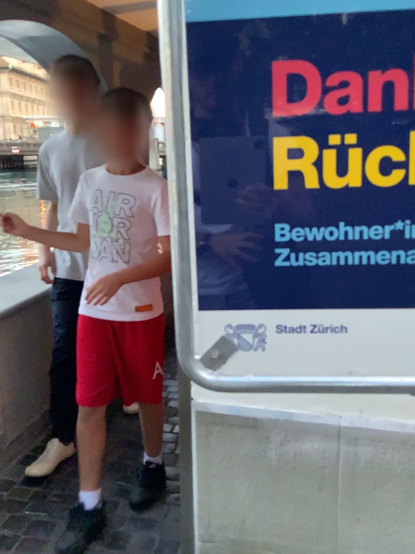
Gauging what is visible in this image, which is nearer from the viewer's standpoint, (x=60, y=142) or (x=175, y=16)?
(x=175, y=16)

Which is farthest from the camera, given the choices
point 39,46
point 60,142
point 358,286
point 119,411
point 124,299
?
point 39,46

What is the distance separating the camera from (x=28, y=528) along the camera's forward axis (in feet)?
6.92

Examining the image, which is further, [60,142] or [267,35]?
[60,142]

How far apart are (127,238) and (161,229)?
0.19 metres

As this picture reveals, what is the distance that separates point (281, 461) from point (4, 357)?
4.86 ft

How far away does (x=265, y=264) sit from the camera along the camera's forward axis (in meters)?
0.79

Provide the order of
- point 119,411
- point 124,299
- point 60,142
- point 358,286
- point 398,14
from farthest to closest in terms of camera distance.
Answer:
point 60,142 > point 119,411 > point 124,299 > point 358,286 > point 398,14

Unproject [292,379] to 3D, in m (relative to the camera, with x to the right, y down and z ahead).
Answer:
(0.12, 0.15, 0.81)

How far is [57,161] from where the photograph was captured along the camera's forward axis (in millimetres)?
2497

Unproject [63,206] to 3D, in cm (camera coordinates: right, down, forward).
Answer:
(-63, -31, 247)

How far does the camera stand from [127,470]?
7.65ft

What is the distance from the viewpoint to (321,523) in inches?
57.9

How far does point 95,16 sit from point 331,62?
290cm

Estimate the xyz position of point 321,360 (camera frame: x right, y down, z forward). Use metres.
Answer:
(0.16, 0.12, 0.82)

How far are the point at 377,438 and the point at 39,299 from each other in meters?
1.82

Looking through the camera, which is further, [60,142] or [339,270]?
[60,142]

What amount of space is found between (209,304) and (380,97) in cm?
36

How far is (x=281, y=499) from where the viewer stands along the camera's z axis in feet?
4.86

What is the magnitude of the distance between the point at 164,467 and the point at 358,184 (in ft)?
5.65

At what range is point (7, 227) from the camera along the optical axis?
199 cm

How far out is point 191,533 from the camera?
5.21 ft

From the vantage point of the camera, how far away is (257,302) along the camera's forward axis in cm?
80
